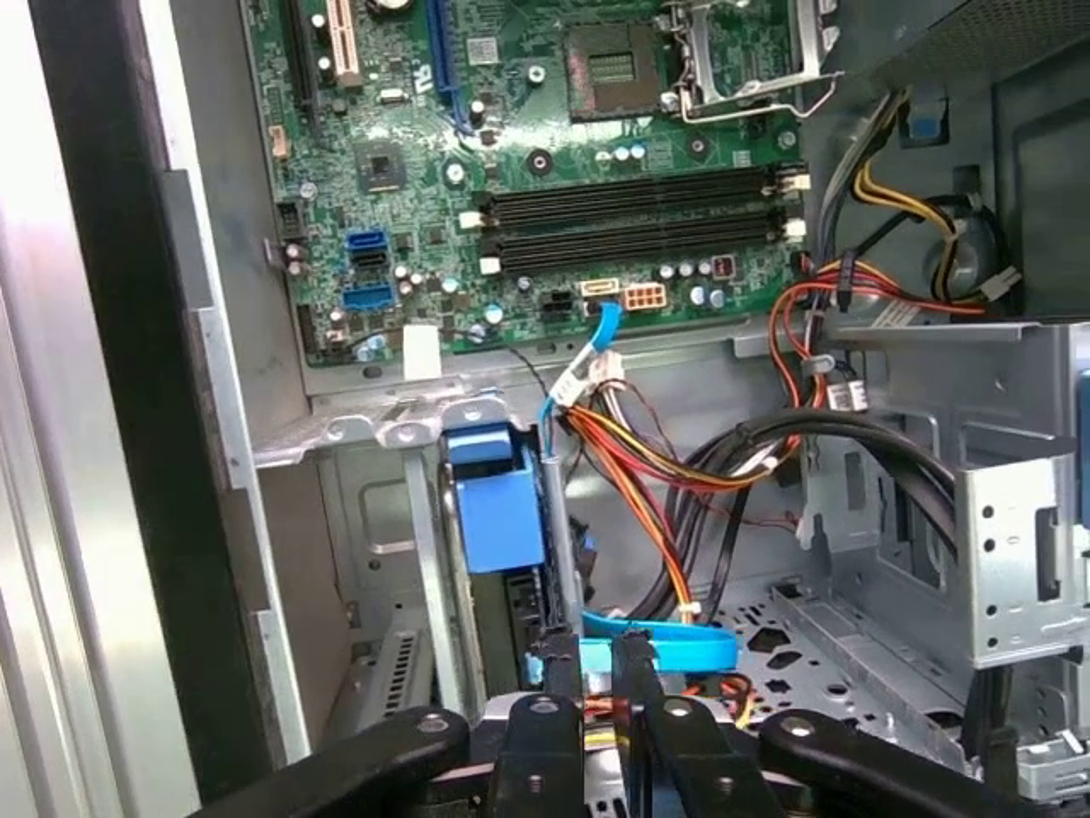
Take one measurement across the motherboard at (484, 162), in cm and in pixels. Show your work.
Real span ~ 24.9 cm
Endpoints: (272, 185), (796, 130)
Apparent span = sqrt((796 - 272)**2 + (185 - 130)**2) = 527 px
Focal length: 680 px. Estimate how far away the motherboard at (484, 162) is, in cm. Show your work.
Distance = focal length * real span / apparent span = 680 * 24.9 / 527 = 32.1 cm
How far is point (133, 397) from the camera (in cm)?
15.8
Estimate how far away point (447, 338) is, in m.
0.319
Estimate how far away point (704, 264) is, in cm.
31.9
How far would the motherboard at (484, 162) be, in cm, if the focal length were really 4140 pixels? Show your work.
Distance = focal length * real span / apparent span = 4140 * 24.9 / 527 = 195.6 cm
